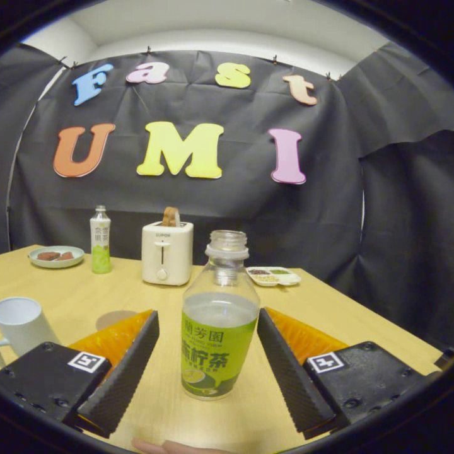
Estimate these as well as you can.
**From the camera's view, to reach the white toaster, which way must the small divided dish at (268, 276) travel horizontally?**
Left.

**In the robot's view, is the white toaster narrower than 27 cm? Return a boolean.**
True

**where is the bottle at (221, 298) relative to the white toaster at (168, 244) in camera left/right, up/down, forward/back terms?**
10.4 cm to the right; 1.7 cm down; 31.9 cm back.

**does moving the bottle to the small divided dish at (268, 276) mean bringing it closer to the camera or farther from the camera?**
Farther.

